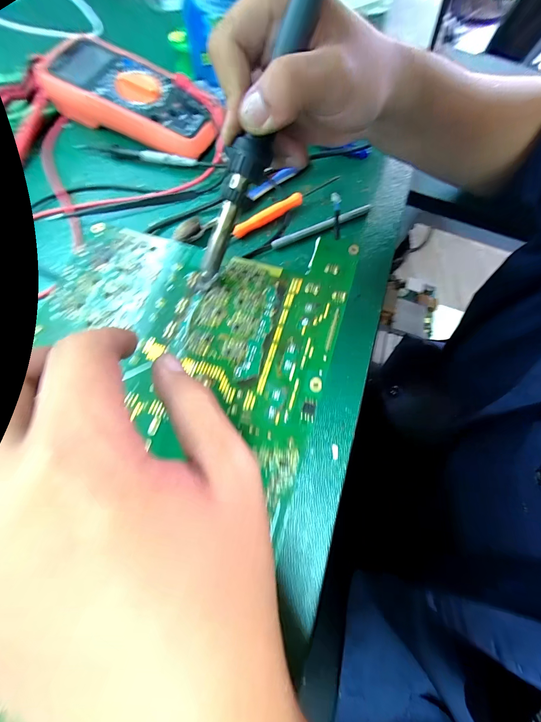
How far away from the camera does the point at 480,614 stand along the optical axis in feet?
0.452

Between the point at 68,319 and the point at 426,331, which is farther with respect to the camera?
the point at 426,331

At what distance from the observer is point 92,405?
78mm

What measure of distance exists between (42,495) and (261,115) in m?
0.171

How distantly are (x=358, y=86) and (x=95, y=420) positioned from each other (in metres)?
0.188

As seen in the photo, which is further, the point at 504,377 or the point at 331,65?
the point at 504,377

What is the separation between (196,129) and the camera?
0.284 m

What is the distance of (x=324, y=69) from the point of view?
128 millimetres

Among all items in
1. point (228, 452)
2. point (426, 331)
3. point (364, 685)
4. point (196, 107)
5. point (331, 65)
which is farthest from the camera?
point (426, 331)

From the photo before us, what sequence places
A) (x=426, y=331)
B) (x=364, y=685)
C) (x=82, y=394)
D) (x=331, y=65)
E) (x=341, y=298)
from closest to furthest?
(x=82, y=394) → (x=331, y=65) → (x=341, y=298) → (x=364, y=685) → (x=426, y=331)

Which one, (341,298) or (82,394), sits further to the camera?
(341,298)

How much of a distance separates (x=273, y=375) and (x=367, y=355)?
0.356 feet

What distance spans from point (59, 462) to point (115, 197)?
30.7 cm

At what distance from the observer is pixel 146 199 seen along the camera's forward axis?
0.285m

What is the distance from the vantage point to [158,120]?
0.280 meters

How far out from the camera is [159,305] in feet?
0.647

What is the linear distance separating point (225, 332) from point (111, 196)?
21.8 cm

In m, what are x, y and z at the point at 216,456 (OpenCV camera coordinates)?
(-0.018, 0.032, 0.099)

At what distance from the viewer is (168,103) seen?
0.283 m

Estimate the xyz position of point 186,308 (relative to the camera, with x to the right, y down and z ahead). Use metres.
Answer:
(-0.056, -0.035, 0.194)

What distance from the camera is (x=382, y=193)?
0.322m

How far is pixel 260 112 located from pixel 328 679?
0.512m

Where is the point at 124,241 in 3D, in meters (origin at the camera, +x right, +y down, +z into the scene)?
(-0.105, -0.087, 0.210)
